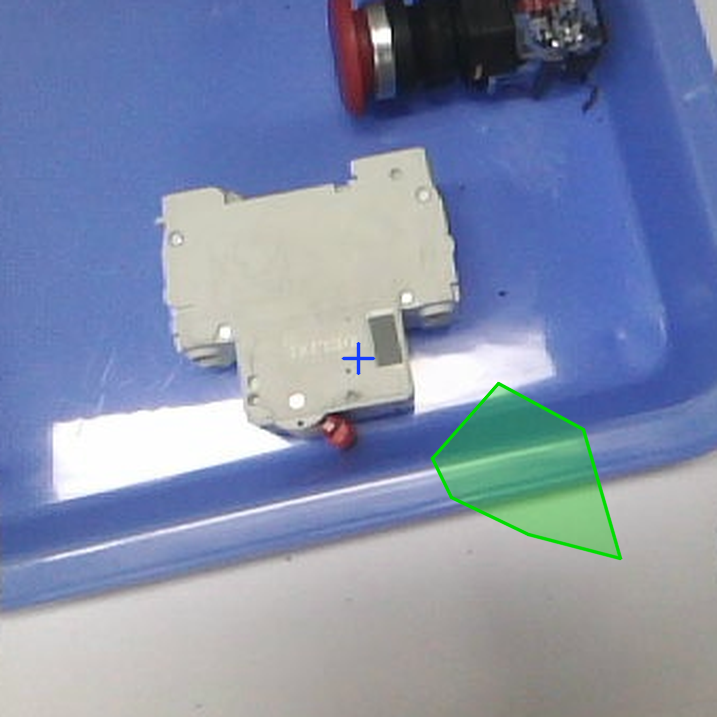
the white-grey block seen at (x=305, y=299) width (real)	7.6 centimeters
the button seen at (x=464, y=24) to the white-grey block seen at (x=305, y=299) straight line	9.1 centimeters
